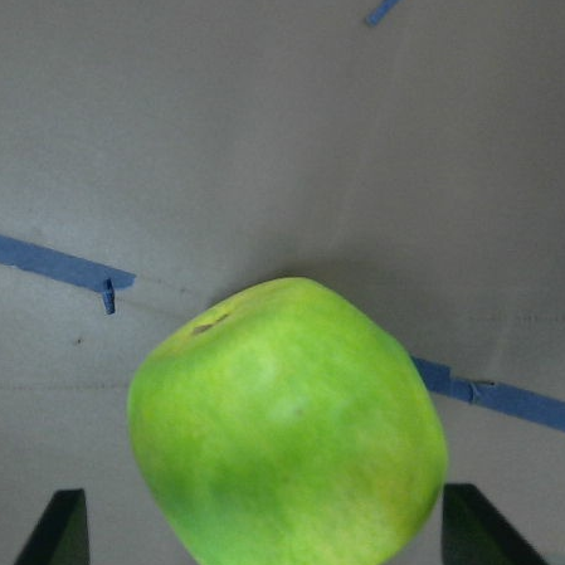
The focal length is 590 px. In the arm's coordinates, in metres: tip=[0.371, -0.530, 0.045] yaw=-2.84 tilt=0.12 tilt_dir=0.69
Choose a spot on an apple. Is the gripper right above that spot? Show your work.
Apple: at (288, 446)
Where the gripper would land: (260, 500)
Gap right in the image ≈ 0.008 m
Gap up in the image ≈ 0.028 m
Image right, in the arm's axes = (cos(yaw), sin(yaw)) = (cos(-2.84), sin(-2.84)) = (-0.955, -0.297)
Image up, in the arm's axes = (-sin(yaw), cos(yaw)) = (0.297, -0.955)
Move = gap right · image right + gap up · image up = 0.008 · (-0.955, -0.297) + 0.028 · (0.297, -0.955) = (0.001, -0.029) m
New position = tip + move = (0.371, -0.530) + (0.001, -0.029) = (0.372, -0.559) m
Length of the move = √(0.001² + (-0.029)²) = 0.029 m
Lined up (within 0.02 m)? 0.029 ≥ 0.02, so no
